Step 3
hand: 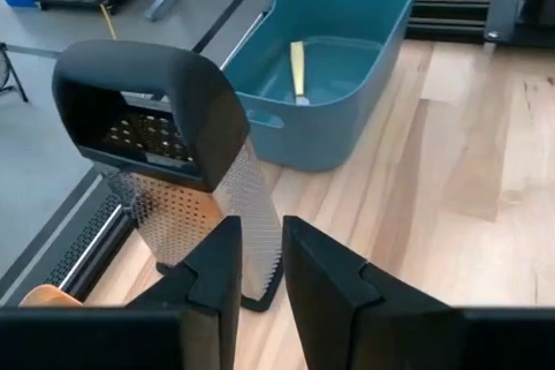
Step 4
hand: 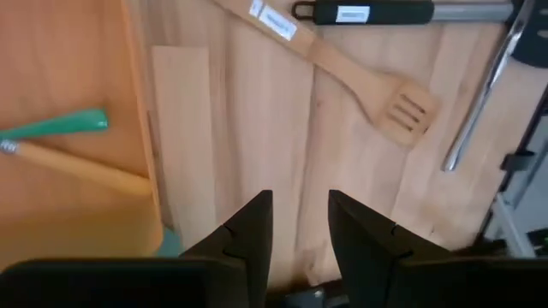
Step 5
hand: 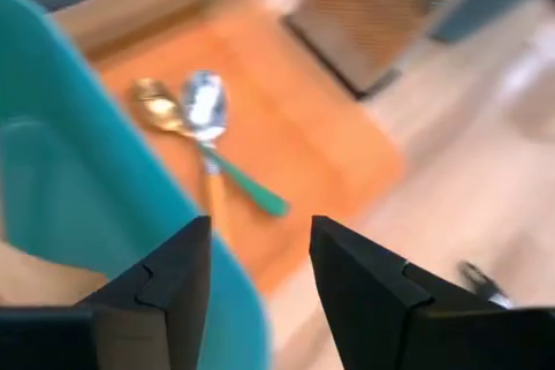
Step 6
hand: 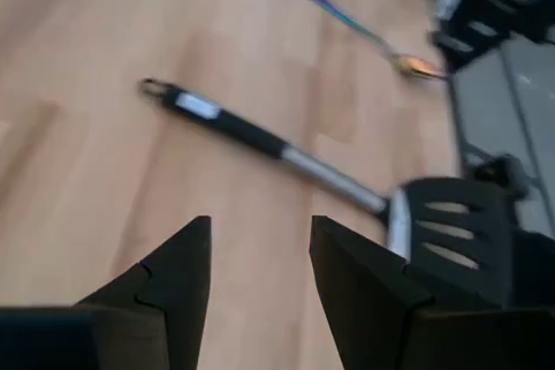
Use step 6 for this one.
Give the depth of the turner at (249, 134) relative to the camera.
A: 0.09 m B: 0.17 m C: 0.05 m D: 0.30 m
D: 0.30 m

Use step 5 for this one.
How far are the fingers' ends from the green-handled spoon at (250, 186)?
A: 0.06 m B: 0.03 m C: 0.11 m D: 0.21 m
D: 0.21 m

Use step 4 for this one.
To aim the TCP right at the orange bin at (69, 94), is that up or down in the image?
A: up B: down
A: up

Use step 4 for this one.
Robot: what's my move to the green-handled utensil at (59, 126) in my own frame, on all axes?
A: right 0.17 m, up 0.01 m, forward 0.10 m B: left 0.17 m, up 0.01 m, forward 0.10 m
B: left 0.17 m, up 0.01 m, forward 0.10 m

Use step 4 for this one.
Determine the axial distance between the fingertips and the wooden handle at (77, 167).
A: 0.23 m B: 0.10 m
B: 0.10 m

